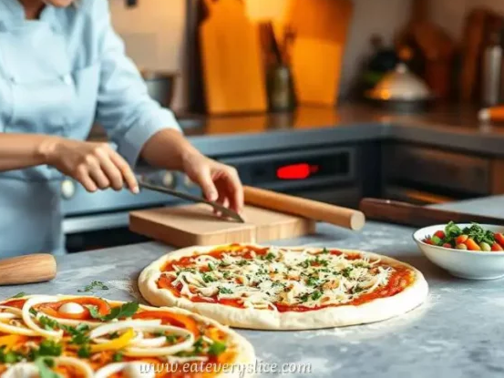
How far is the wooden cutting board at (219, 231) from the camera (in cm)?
182.0
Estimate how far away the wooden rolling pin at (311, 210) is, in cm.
185.4
